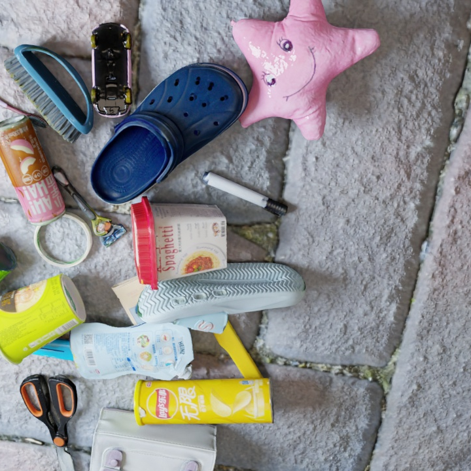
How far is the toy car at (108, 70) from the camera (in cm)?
80.3
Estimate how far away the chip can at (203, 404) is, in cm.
93.7
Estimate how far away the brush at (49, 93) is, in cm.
80.4
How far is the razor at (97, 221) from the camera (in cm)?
87.5
